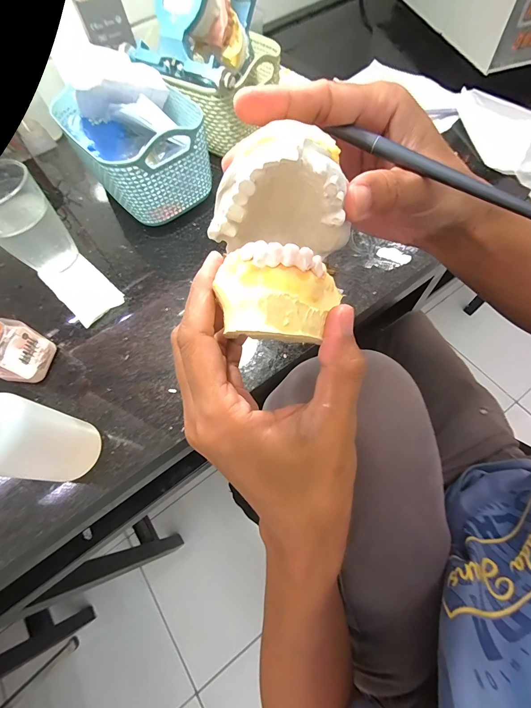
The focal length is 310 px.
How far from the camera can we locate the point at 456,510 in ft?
1.150

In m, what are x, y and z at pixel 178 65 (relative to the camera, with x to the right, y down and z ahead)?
(-0.093, -0.308, 0.331)

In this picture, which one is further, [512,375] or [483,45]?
[512,375]

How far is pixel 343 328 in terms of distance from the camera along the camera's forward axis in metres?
0.134

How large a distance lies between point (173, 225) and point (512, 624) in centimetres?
46.1

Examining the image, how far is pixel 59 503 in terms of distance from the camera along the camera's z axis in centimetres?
24.2

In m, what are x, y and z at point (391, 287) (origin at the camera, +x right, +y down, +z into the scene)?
(0.124, -0.065, 0.305)

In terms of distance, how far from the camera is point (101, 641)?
85.9 centimetres

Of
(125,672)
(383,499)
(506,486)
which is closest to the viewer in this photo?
(383,499)

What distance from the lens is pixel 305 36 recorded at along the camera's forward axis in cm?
61.2

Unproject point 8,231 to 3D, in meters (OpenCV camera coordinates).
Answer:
(-0.234, -0.112, 0.282)

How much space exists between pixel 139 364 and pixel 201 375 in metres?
0.179

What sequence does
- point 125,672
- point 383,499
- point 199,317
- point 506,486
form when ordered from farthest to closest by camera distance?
point 125,672 > point 506,486 > point 383,499 > point 199,317

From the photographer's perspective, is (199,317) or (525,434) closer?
(199,317)

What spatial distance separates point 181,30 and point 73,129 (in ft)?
0.505

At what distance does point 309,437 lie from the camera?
0.144 meters

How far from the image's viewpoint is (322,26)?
609 mm

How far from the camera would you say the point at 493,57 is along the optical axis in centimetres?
43.0

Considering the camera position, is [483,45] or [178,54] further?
[483,45]

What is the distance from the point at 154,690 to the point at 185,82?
4.548 feet

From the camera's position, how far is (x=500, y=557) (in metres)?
0.261

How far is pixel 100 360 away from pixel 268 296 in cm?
23.5

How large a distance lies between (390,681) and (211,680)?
763 millimetres
